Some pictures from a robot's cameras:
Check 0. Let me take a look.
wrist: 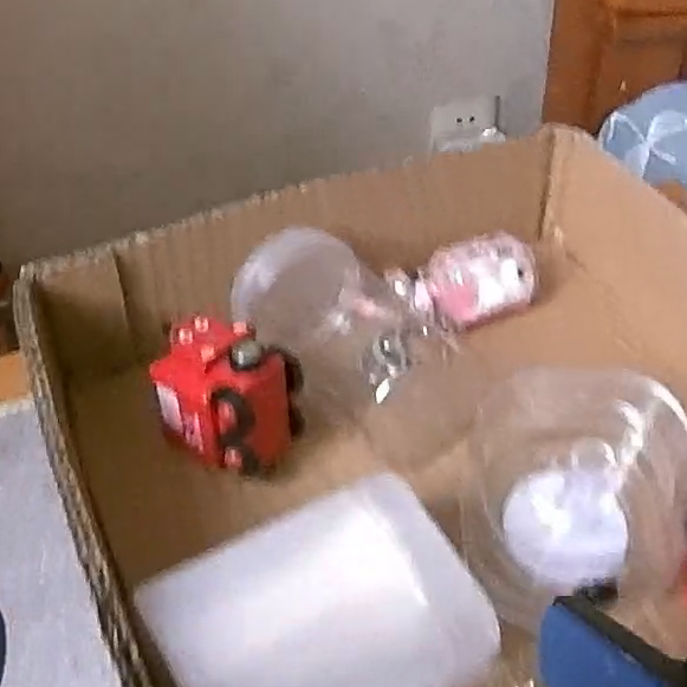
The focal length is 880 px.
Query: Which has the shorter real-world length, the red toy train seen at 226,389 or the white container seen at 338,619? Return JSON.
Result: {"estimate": "red toy train"}
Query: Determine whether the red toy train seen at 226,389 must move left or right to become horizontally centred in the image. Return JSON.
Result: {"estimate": "right"}
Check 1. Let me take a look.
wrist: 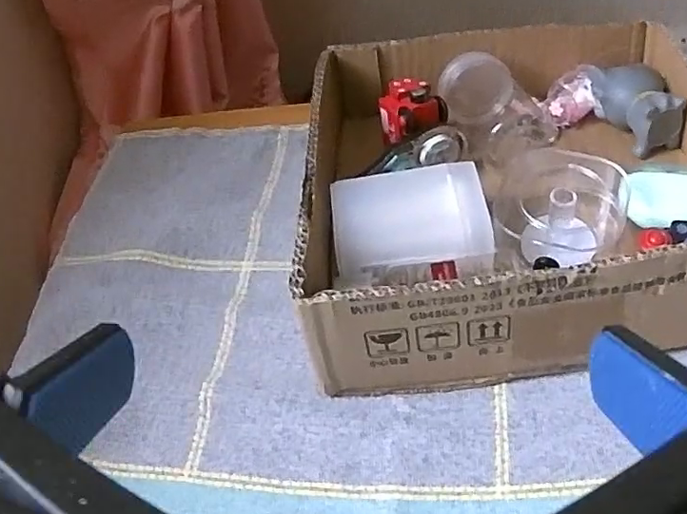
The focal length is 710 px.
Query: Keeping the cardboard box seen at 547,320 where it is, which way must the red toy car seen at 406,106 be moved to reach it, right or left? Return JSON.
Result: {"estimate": "right"}
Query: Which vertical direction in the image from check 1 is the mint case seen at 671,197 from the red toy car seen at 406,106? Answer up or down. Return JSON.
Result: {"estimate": "down"}
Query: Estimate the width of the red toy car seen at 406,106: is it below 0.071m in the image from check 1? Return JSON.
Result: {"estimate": true}
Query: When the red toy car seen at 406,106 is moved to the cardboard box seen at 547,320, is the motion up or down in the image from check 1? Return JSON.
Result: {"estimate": "down"}
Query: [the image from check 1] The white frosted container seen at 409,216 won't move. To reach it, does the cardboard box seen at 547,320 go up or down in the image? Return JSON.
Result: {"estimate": "up"}
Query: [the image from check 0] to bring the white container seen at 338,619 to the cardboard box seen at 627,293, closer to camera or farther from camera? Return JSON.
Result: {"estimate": "farther"}
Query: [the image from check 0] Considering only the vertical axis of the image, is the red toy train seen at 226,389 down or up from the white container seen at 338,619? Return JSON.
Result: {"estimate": "up"}
